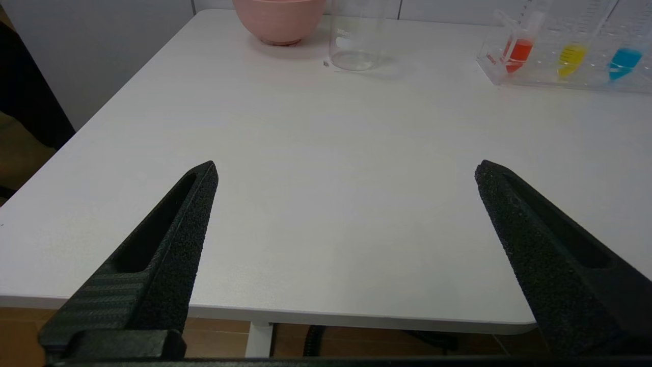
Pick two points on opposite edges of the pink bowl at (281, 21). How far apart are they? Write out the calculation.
Physical size ≈ 11.2 cm
Opposite edges: (242, 22), (318, 22)
Apparent size = 318 - 242 = 76 px
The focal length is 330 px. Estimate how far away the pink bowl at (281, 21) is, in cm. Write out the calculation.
Depth = focal length × physical size / apparent size = 330 × 11.2 / 76 = 48.6 cm
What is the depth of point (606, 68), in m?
0.45
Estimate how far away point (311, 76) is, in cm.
43.9
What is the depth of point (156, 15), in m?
0.66
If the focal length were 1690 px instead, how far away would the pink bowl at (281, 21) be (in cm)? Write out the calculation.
Depth = focal length × physical size / apparent size = 1690 × 11.2 / 76 = 249.1 cm
